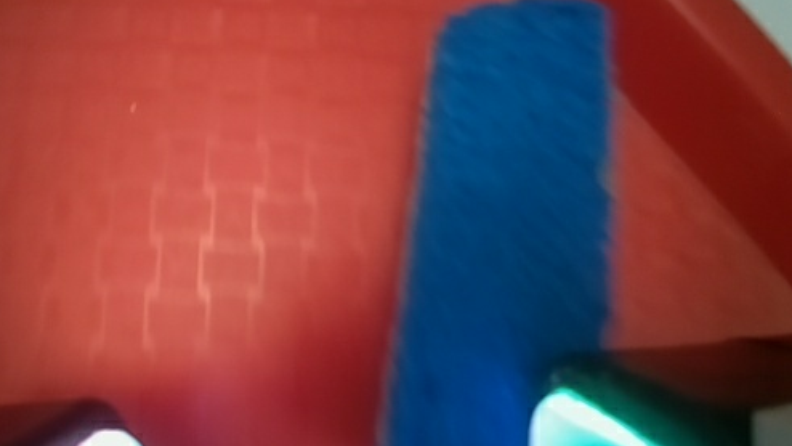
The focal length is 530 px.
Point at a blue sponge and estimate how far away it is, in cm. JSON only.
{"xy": [510, 241], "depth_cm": 10.3}
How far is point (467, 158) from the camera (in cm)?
10.5
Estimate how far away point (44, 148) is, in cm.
10.9
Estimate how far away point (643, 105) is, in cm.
11.3
